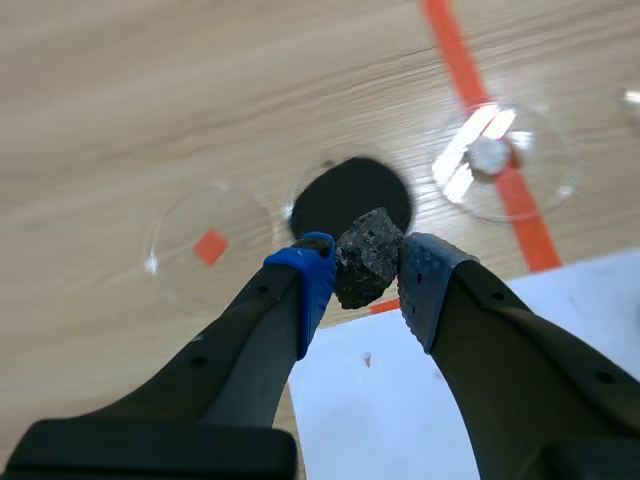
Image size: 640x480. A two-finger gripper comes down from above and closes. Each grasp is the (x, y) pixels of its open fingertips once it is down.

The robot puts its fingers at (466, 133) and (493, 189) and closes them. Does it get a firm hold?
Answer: Yes

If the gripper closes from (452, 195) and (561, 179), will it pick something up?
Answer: No

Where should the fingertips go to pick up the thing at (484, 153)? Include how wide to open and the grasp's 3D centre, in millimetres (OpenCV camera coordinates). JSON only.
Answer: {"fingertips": [[459, 120], [528, 185]], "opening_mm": 64, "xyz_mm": [113, -63, 260]}

